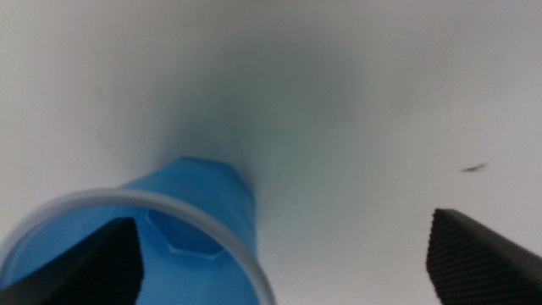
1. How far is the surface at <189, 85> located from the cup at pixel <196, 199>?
4.4 centimetres.
